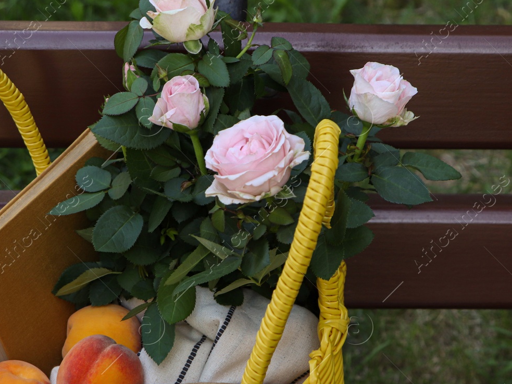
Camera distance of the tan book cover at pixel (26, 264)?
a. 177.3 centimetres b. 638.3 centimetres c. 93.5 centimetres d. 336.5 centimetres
c
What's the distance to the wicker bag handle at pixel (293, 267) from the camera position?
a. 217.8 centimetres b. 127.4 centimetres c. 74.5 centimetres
c
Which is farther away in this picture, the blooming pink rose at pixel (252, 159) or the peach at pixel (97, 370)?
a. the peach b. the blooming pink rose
a
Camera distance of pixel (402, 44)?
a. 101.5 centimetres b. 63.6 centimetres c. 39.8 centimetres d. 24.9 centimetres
a
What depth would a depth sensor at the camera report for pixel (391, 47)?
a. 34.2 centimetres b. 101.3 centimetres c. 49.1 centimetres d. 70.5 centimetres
b
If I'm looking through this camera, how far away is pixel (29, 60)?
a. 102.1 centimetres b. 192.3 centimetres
a
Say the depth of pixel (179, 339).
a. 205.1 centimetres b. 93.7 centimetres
b
